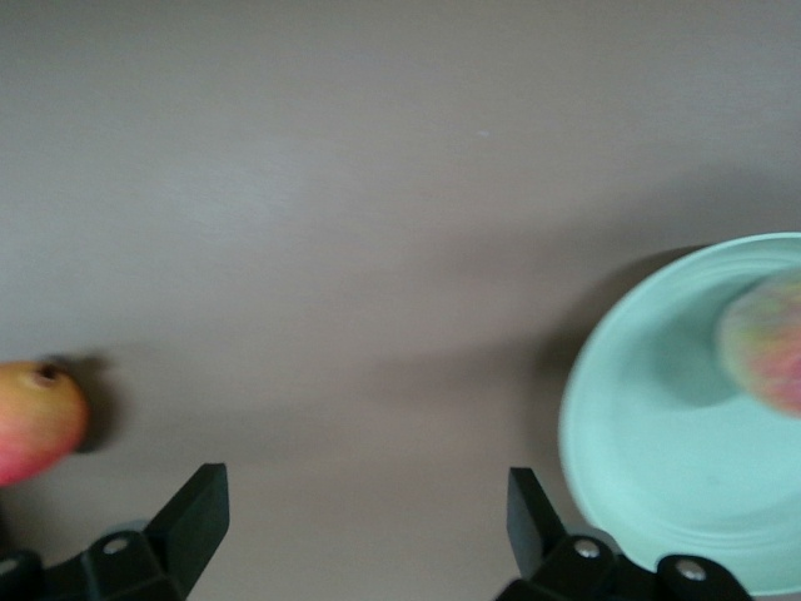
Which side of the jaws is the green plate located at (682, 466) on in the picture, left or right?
right
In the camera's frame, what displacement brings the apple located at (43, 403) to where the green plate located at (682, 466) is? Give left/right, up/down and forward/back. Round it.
41 centimeters to the right, 4 centimeters down and 1 centimeter forward
